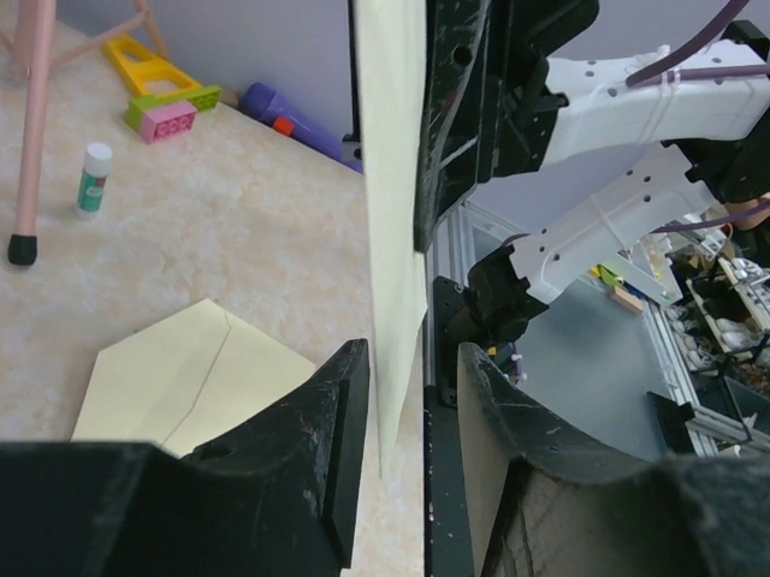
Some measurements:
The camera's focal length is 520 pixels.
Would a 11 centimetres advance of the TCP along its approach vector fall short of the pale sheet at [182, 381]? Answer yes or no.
Yes.

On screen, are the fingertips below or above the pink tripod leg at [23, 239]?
Below.

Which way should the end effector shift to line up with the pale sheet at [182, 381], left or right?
Left.

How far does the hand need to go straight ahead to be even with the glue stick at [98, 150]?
29.4 centimetres.

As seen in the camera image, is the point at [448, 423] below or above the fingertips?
Below.

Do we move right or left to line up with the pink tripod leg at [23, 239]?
Left.

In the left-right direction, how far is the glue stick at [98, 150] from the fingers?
Left 26.8 centimetres.

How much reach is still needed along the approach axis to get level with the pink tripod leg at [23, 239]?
22.0 centimetres.

